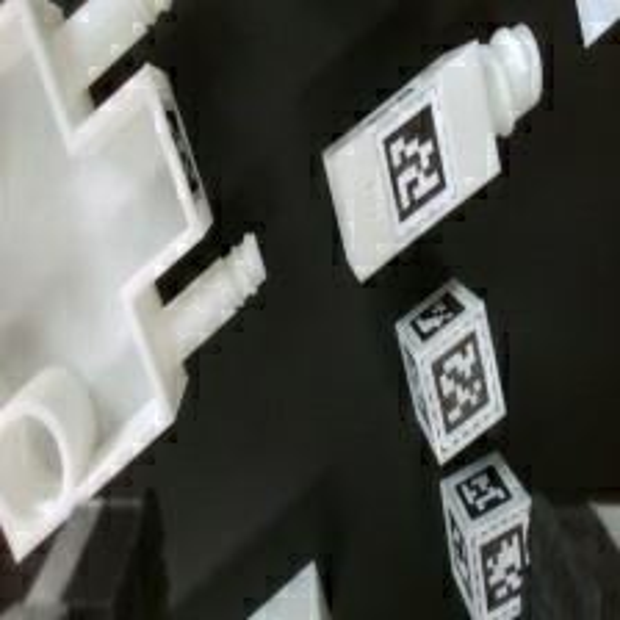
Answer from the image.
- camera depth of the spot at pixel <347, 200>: 16.9 centimetres
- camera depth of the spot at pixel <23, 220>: 18.1 centimetres
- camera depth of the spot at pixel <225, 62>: 18.5 centimetres
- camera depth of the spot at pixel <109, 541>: 7.3 centimetres
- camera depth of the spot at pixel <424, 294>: 20.7 centimetres
